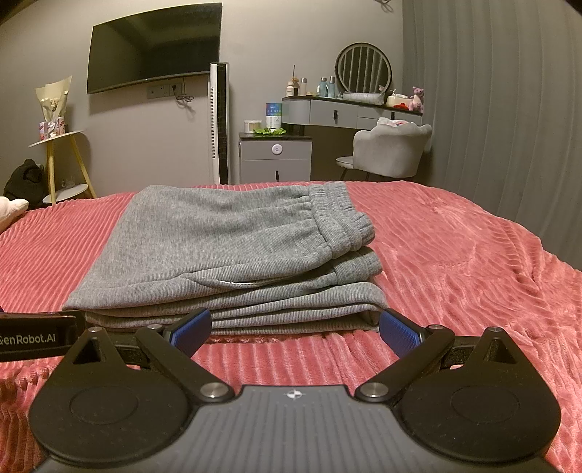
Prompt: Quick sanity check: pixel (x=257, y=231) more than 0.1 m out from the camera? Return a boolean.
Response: True

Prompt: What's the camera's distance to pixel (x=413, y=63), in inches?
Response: The camera is 60.6 in from pixel (x=413, y=63).

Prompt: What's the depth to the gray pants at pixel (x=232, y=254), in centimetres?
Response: 26.4 cm, roughly.

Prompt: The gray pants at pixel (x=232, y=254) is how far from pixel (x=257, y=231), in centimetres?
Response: About 5.1 cm apart.

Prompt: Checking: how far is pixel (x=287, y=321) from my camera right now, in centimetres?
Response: About 22.8 cm.

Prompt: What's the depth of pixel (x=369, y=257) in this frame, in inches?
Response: It's roughly 10.5 in from the lens.

